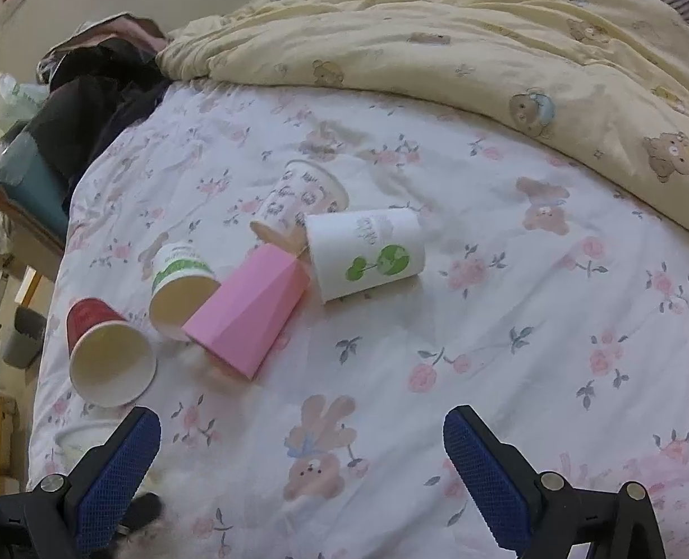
* **pixel (360, 59) range from camera (inches):** 15.3
* **depth difference (pixel (73, 158) farther than pixel (230, 365)) (inches):** 13.0
* **farthest of pixel (560, 144) and pixel (294, 56):** pixel (294, 56)
* **pixel (189, 410) depth (inches):** 10.3
